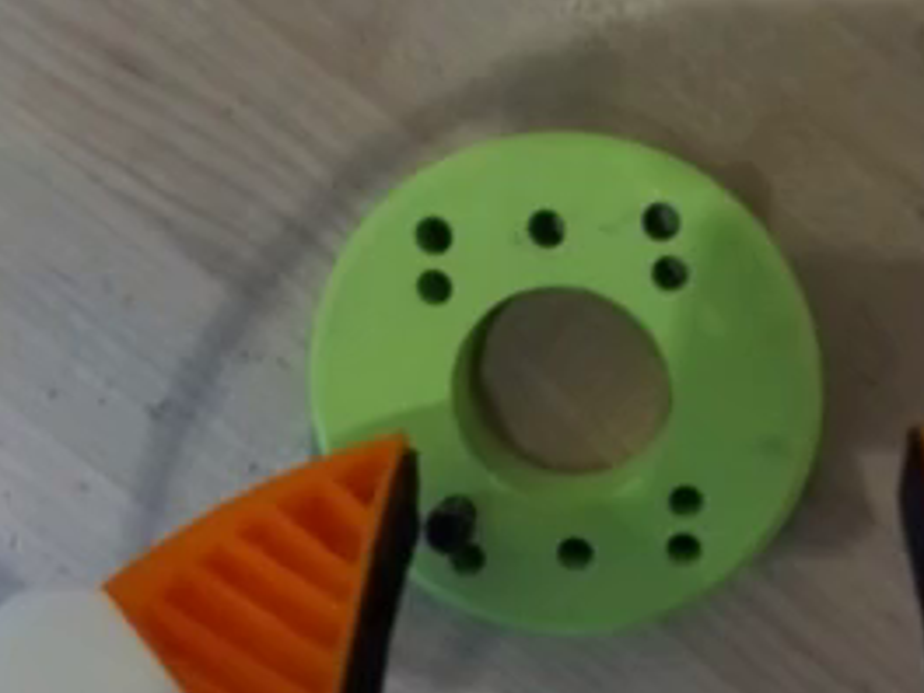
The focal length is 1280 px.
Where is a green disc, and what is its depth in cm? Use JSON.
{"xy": [670, 516], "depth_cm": 22.2}
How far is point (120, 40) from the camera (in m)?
0.228
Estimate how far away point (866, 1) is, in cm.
22.0
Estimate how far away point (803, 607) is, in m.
0.243
